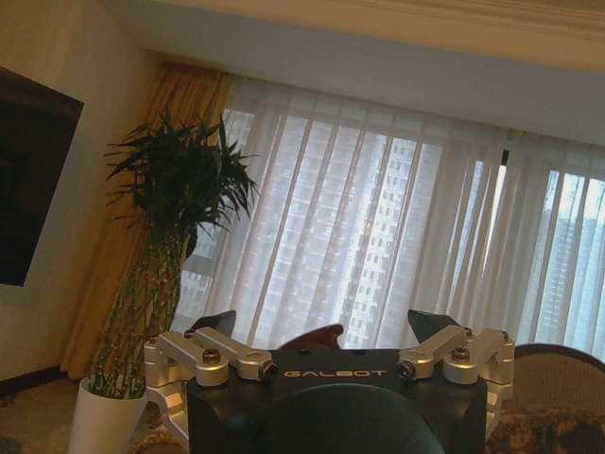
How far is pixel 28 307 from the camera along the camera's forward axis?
212.2 centimetres

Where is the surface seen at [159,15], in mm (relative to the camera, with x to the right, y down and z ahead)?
(-780, -1177, 1999)

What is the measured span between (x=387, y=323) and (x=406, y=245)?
519 mm

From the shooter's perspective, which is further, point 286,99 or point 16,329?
point 286,99

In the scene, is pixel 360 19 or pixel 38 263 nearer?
pixel 360 19

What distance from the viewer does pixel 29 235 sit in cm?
174.2

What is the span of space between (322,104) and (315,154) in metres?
0.373

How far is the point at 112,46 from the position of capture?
220.6cm

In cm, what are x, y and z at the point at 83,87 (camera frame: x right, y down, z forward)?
(-124.0, -82.1, 208.5)

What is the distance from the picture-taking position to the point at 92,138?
2.238m

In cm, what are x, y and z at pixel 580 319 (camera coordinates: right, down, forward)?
(172.4, 53.6, 229.1)

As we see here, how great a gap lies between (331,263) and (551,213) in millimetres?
1475

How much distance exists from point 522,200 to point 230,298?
2.055m

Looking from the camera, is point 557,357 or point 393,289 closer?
point 557,357

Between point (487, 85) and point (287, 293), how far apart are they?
1671 mm

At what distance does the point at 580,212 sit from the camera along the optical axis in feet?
7.833

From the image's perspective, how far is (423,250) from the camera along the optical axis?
2441mm

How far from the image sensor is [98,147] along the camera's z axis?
7.561ft

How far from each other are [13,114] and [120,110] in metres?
0.823

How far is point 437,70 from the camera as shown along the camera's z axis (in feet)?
6.085

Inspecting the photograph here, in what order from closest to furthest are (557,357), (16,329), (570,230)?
(557,357), (16,329), (570,230)

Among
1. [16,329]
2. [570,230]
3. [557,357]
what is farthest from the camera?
[570,230]

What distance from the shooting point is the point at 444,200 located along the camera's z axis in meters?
2.472
